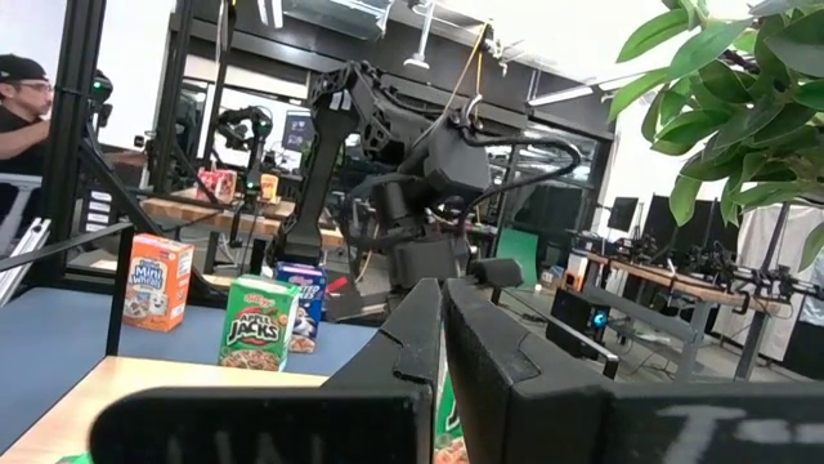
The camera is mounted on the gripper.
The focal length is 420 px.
Question: how much distance between gripper fingers and the green cereal box at pixel [262, 309]
Answer: Measured at the fingertips, my distance to the green cereal box at pixel [262, 309] is 42.3 cm.

